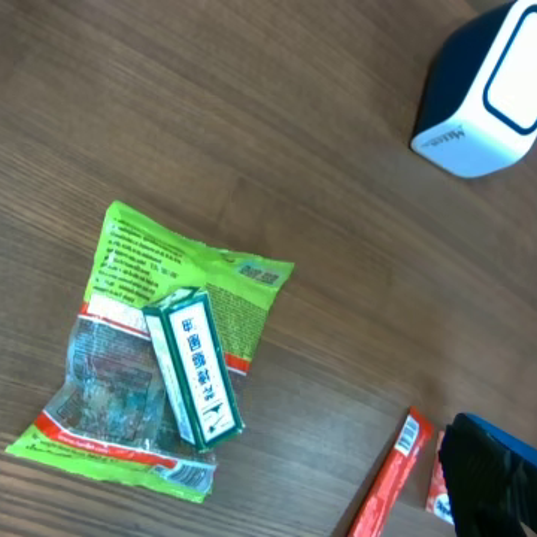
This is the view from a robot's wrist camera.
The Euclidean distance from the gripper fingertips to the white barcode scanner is 41.2 cm.
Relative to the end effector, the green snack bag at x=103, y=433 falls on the left.
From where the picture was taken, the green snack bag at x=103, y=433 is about 28.1 cm away.
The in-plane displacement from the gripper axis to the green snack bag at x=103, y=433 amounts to 5.8 cm to the left and 13.7 cm down.
